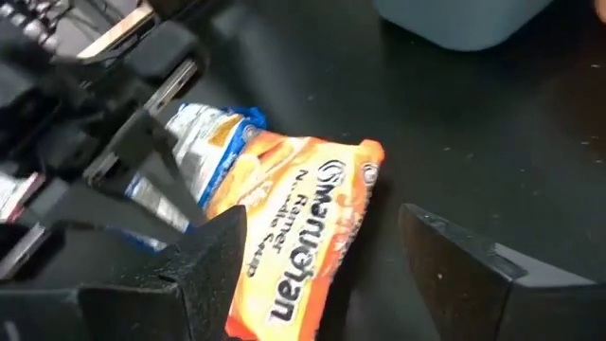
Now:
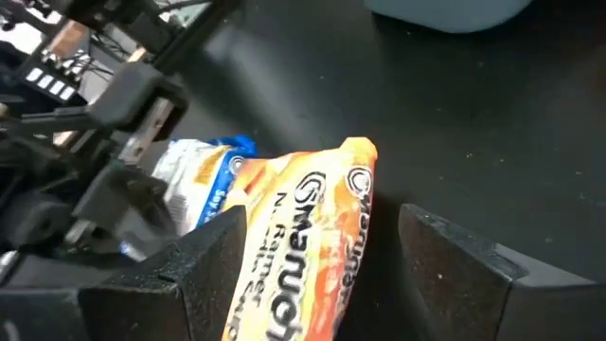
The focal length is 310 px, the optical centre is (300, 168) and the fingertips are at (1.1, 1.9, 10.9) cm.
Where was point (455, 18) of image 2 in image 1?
[456, 37]
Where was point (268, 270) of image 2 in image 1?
[289, 228]
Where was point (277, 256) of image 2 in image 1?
[298, 218]
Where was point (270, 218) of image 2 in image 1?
[291, 188]
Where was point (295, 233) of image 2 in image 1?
[317, 204]
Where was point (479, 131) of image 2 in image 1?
[461, 133]
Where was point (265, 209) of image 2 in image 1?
[286, 180]
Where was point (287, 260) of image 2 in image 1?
[308, 222]
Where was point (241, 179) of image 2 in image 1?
[255, 147]
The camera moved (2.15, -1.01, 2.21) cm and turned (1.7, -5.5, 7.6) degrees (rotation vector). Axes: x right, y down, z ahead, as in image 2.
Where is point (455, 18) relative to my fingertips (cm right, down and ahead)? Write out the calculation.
Match in image 1: (456, 37)
Lens distortion: small
Without the rotation = (456, 37) rotated by (-1.7, 5.5, -7.6) degrees = (473, 19)
Shift in x = 473 - 455 = 18 px
Pixels from centre = 473 - 300 = 173 px
Depth = (focal length × move right - pixels from centre × move ahead) / shift = (310 × 2.15 - 173 × 2.21) / 18 = (666.5 - 382.33) / 18 = 284.17 / 18 = 15.8 cm
Right of the camera = (x - centre x) × depth / focal length = (455 - 300) × 15.8 / 310 = 7.9 cm
Down from the camera = (y - centre y) × depth / focal length = (18 - 168) × 15.8 / 310 = -7.6 cm
Offset = (right, down, depth) - fingertips = (7.9, -7.6, 15.8) - (1.1, 1.9, 10.9) = (6.8, -9.5, 4.9) cm
Between the fingers? no
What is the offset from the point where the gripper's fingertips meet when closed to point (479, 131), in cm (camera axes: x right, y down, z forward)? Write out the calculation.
Match in image 1: (461, 133)
Lens distortion: small
Without the rotation = (461, 133) rotated by (-1.7, 5.5, -7.6) degrees = (494, 116)
Shift in x = 494 - 479 = 15 px
Pixels from centre = 494 - 300 = 194 px
Depth = (focal length × move right - pixels from centre × move ahead) / shift = (310 × 2.15 - 194 × 2.21) / 15 = (666.5 - 428.74) / 15 = 237.76 / 15 = 15.9 cm
Right of the camera = (x - centre x) × depth / focal length = (479 - 300) × 15.9 / 310 = 9.2 cm
Down from the camera = (y - centre y) × depth / focal length = (131 - 168) × 15.9 / 310 = -1.9 cm
Offset = (right, down, depth) - fingertips = (9.2, -1.9, 15.9) - (1.1, 1.9, 10.9) = (8.1, -3.8, 5.0) cm
Between the fingers? no
